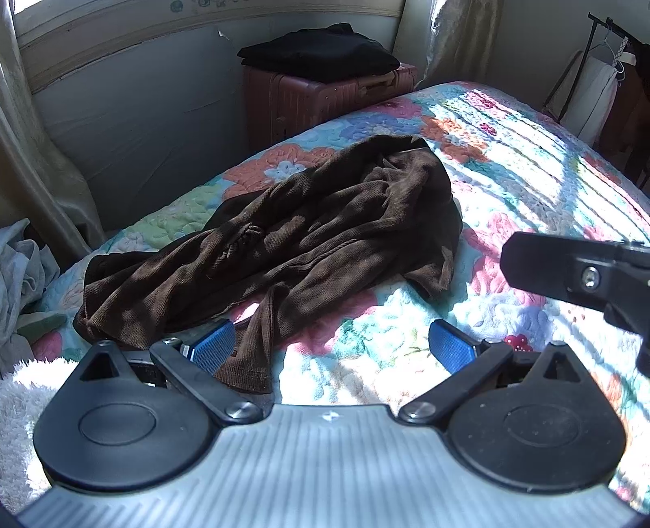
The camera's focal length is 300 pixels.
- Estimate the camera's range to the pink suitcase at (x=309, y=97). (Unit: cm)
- ~52.8 centimetres
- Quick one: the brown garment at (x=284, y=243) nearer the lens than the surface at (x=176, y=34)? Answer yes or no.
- yes
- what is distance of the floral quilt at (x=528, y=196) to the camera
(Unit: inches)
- ~18.0 inches
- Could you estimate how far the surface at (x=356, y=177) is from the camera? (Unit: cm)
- ~38.7 centimetres
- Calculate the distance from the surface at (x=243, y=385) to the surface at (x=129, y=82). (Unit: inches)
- ~25.4 inches
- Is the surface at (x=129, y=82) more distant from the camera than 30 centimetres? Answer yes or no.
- yes
